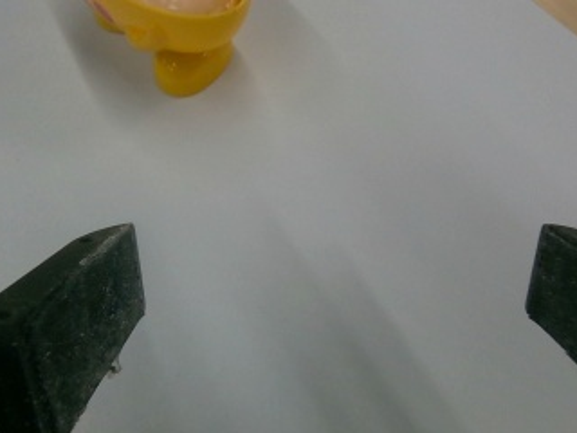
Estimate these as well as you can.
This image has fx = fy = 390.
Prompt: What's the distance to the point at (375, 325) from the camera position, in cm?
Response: Close to 14.7 centimetres.

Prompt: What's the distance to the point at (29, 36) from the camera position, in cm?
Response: Close to 21.5 centimetres.

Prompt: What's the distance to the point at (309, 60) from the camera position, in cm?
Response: Close to 21.0 centimetres.

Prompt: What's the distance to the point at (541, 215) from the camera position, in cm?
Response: Close to 16.9 centimetres.

